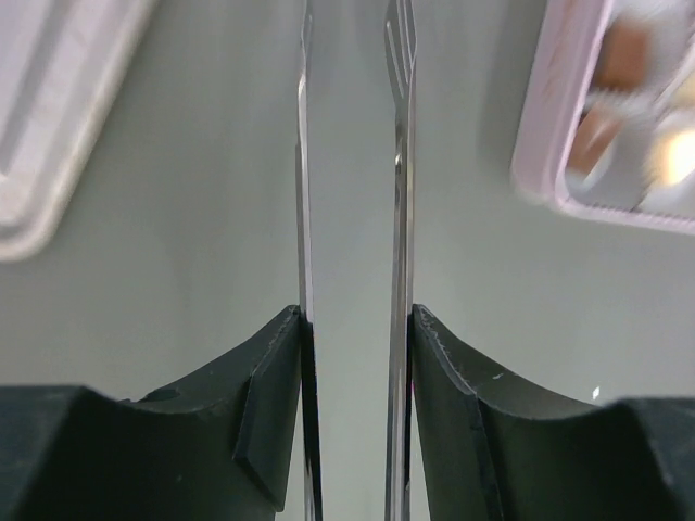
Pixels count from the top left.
Q1. what is distance of pixel column 555, row 372 to the camera
Use cm. Roughly is fine. Number only.
A1. 30

Q2. what is distance of pixel column 324, row 234 to the camera
Use cm. Roughly is fine. Number only.
A2. 26

Q3. what is distance of pixel column 239, row 441 to the camera
Use cm. Roughly is fine. Number only.
A3. 7

Q4. what is distance of pixel column 315, row 25 to the camera
Use cm. Roughly is fine. Number only.
A4. 23

